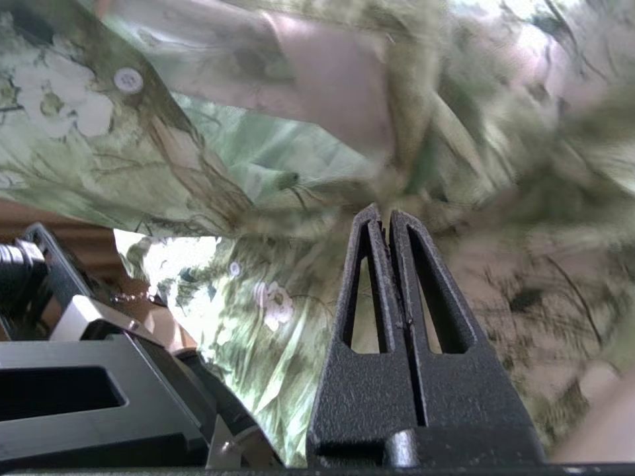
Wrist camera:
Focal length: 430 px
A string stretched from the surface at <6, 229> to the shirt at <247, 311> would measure 47 inches.
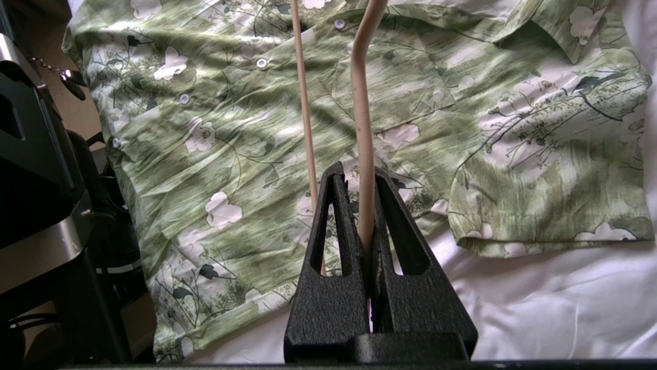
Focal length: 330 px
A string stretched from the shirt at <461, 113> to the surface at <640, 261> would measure 8 inches.
